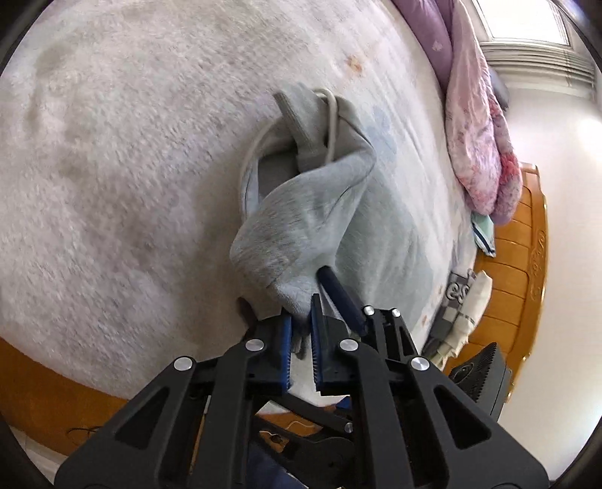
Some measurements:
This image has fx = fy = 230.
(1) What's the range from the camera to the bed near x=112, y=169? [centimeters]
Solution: 11.7
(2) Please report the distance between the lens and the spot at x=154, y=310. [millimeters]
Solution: 151
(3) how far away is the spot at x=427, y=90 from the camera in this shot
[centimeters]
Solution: 42.9
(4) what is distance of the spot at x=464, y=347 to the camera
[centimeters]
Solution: 96.7
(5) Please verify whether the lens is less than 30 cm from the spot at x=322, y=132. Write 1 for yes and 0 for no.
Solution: 1
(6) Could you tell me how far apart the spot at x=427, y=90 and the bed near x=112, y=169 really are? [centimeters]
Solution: 64.9
